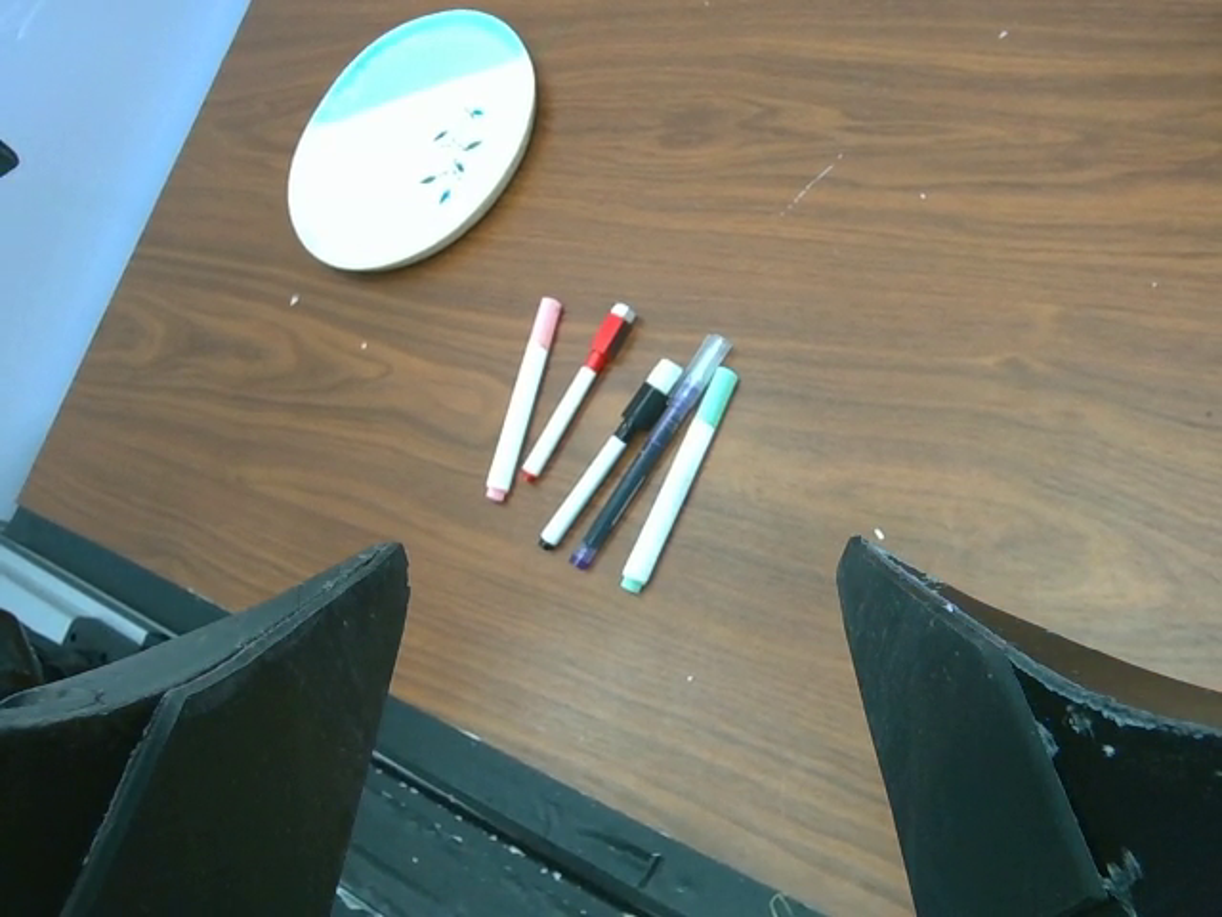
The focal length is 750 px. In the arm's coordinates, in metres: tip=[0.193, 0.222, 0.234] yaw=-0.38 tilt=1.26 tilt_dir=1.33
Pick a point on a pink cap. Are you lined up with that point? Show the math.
Pink cap: at (548, 306)
Spot straight below the gripper: (822, 664)
Gap right in the picture ≈ -0.135 m
Gap up in the picture ≈ 0.209 m
Picture right, in the arm's axes = (cos(yaw), sin(yaw)) = (cos(-0.38), sin(-0.38)) = (0.929, -0.371)
Picture up, in the arm's axes = (-sin(yaw), cos(yaw)) = (0.371, 0.929)
Move = gap right * picture right + gap up * picture up = -0.135 * (0.929, -0.371) + 0.209 * (0.371, 0.929) = (-0.048, 0.244) m
New position = tip + move = (0.193, 0.222) + (-0.048, 0.244) = (0.145, 0.466) m
Distance to move = sqrt((-0.048)^2 + 0.244^2) = 0.249 m
Lined up (within 0.02 m)? 0.249 >= 0.02, so no
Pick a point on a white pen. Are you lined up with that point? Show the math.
White pen: at (531, 367)
Spot straight below the gripper: (822, 664)
Gap right in the picture ≈ -0.146 m
Gap up in the picture ≈ 0.172 m
Picture right, in the arm's axes = (cos(yaw), sin(yaw)) = (cos(-0.38), sin(-0.38)) = (0.929, -0.371)
Picture up, in the arm's axes = (-sin(yaw), cos(yaw)) = (0.371, 0.929)
Move = gap right * picture right + gap up * picture up = -0.146 * (0.929, -0.371) + 0.172 * (0.371, 0.929) = (-0.072, 0.214) m
New position = tip + move = (0.193, 0.222) + (-0.072, 0.214) = (0.121, 0.436) m
Distance to move = sqrt((-0.072)^2 + 0.214^2) = 0.226 m
Lined up (within 0.02 m)? 0.226 >= 0.02, so no
